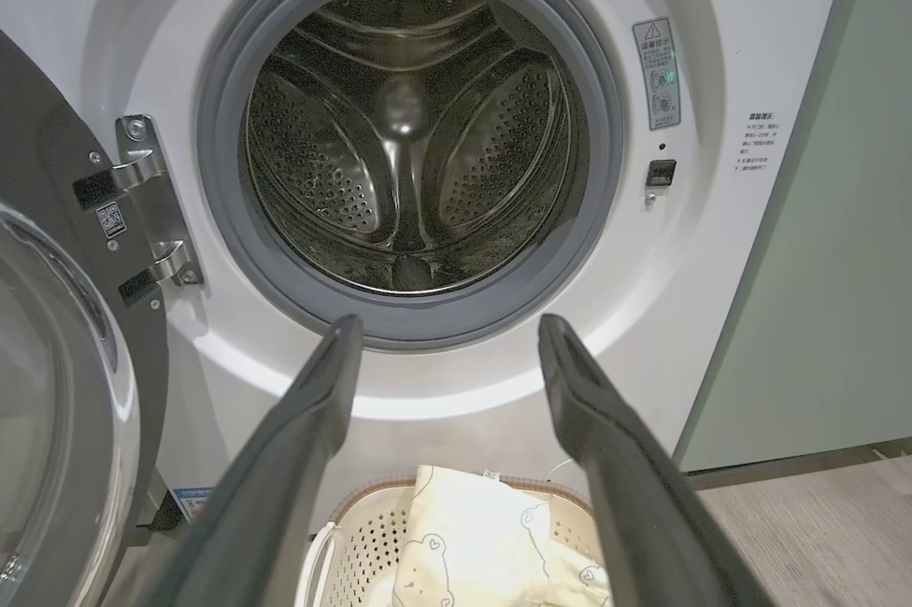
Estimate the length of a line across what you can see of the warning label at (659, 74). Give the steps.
Physical size ~ 8.0 cm
Edge pixels: (650, 20), (668, 126)
Size in the image = sqrt((668 - 650)**2 + (126 - 20)**2) = 108 px
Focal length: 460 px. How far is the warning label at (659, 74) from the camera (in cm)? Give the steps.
Depth = focal length * physical size / size in the image = 460 * 8.0 / 108 = 34.1 cm
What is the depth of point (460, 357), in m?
0.47
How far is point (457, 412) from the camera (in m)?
0.49
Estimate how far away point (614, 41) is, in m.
0.32
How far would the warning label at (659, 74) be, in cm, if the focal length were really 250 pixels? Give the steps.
Depth = focal length * physical size / size in the image = 250 * 8.0 / 108 = 18.5 cm
